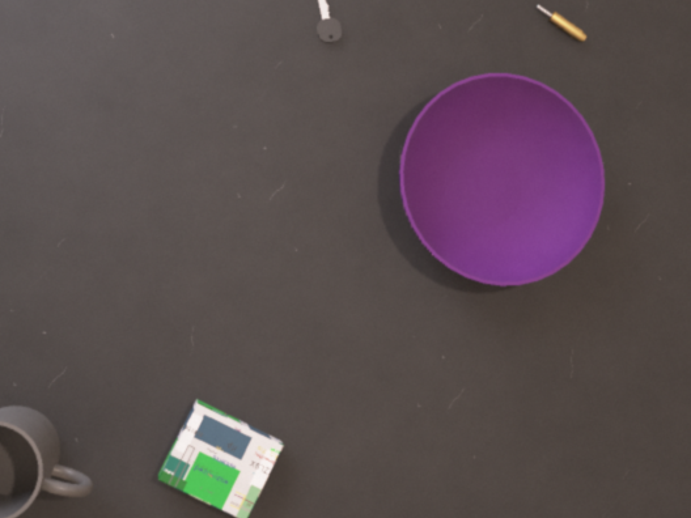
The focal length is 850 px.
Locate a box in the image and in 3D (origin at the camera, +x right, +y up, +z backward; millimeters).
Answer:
[220,461], at (-108, -175, -736)

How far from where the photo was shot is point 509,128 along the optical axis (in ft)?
2.696

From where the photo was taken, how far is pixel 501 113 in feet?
2.670

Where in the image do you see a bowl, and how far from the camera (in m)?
[501,179], 0.824 m

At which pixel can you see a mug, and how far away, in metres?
(3, 467), 0.724 metres

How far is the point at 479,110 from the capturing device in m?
0.809

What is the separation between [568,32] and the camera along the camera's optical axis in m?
0.842

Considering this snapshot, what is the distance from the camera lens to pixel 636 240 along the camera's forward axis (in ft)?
2.796

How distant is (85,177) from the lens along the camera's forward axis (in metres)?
0.754

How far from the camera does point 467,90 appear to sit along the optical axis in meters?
0.786

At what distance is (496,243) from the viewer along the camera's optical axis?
0.816 metres

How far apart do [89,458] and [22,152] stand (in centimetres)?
27.7

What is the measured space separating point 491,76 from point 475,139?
7.1cm

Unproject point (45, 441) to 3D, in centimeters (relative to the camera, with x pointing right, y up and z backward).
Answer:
(-24.2, -14.7, -67.8)

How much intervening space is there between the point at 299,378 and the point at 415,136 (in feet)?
0.808

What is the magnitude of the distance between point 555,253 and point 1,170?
50.7 cm

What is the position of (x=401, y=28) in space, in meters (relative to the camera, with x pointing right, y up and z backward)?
(0.054, 0.223, -0.818)
